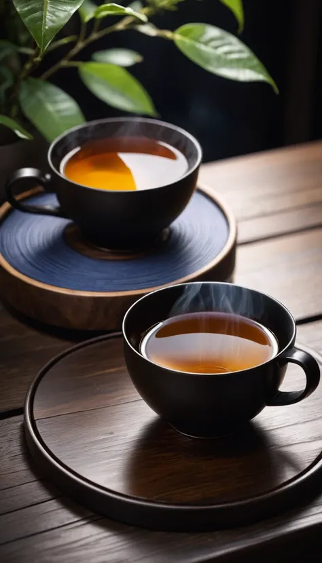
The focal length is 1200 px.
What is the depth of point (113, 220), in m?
0.75
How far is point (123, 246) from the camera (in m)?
0.78
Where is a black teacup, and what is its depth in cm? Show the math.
Location: (107, 204)
Endpoints: (7, 196), (197, 177)
Apparent size = sqrt((197 - 7)^2 + (196 - 177)^2) = 191 px
True size ≈ 12.1 cm
Depth = focal length * true size / apparent size = 1200 * 12.1 / 191 = 76.0 cm
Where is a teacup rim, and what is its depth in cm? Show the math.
Location: (210, 374)
Endpoints: (121, 329), (295, 331)
Apparent size = sqrt((295 - 121)^2 + (331 - 329)^2) = 174 px
True size ≈ 8.9 cm
Depth = focal length * true size / apparent size = 1200 * 8.9 / 174 = 61.4 cm
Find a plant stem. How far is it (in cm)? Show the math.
Location: (94, 38)
Endpoints: (40, 77), (155, 9)
Apparent size = sqrt((155 - 40)^2 + (77 - 9)^2) = 134 px
True size ≈ 9.5 cm
Depth = focal length * true size / apparent size = 1200 * 9.5 / 134 = 85.1 cm
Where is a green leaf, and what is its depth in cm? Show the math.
Location: (220, 53)
Endpoints: (175, 30), (277, 89)
Apparent size = sqrt((277 - 175)^2 + (89 - 30)^2) = 118 px
True size ≈ 8.0 cm
Depth = focal length * true size / apparent size = 1200 * 8.0 / 118 = 81.4 cm
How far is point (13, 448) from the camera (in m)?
0.65
